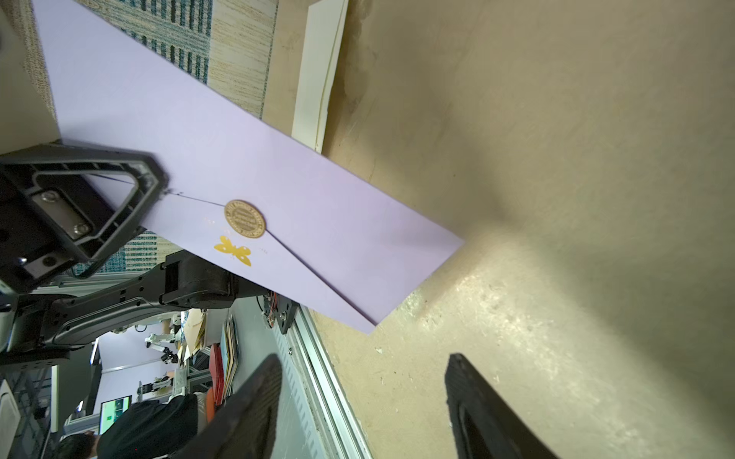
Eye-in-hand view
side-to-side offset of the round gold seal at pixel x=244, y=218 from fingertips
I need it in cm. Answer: It comes to 7.1 cm left.
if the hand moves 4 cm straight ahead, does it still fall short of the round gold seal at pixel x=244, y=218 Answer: yes
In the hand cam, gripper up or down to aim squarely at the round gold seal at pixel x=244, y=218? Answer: Up from the camera's view.
